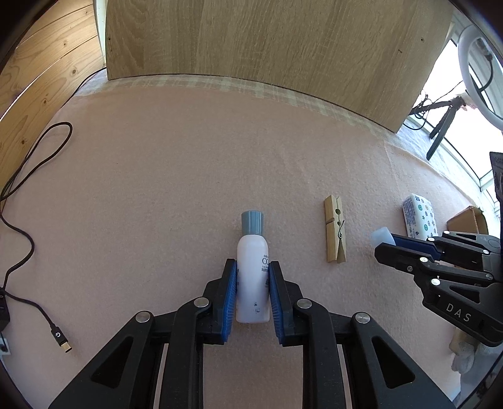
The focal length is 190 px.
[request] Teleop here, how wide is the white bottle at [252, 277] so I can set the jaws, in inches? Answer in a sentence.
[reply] The width across the white bottle at [252, 277] works out to 0.7 inches.
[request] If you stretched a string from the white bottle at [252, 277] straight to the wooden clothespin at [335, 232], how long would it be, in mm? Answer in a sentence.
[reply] Measured point to point, the white bottle at [252, 277] and the wooden clothespin at [335, 232] are 82 millimetres apart.
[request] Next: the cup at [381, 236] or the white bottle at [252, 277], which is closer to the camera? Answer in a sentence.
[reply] The cup at [381, 236] and the white bottle at [252, 277] differ in depth, and the closer of them is the white bottle.
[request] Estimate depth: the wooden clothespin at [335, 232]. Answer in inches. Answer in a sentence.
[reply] The z-distance from the camera to the wooden clothespin at [335, 232] is 5.8 inches.
